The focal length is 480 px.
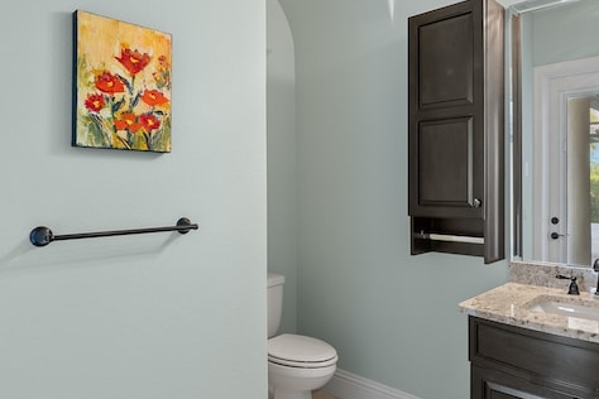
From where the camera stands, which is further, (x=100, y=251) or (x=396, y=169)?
(x=396, y=169)

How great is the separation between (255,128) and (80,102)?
2.19ft

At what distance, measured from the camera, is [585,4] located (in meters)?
1.88

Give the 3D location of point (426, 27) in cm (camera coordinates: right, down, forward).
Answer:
(58, -79, 214)

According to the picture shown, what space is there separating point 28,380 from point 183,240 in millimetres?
603

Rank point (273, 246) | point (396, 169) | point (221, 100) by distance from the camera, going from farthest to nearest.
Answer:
point (273, 246), point (396, 169), point (221, 100)

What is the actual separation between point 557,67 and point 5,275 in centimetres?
217

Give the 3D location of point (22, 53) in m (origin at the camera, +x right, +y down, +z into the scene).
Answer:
(-0.77, -0.41, 1.35)

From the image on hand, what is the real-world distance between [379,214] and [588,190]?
1042mm

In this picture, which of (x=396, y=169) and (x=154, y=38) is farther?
(x=396, y=169)

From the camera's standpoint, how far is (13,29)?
134cm

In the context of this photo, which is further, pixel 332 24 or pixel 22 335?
pixel 332 24

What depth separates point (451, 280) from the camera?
2337 millimetres

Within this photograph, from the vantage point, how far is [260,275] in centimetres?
194

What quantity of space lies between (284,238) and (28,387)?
6.01ft

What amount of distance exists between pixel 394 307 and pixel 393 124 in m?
1.00

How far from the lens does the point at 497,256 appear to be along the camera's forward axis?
6.84ft

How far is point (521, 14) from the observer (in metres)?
2.06

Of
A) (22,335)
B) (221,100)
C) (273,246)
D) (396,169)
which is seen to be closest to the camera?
(22,335)

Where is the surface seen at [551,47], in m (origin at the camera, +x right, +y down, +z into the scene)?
(1.09, -0.66, 2.00)

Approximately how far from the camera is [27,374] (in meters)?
1.39

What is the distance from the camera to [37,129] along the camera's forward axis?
1.39m

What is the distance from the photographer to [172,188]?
1680 millimetres
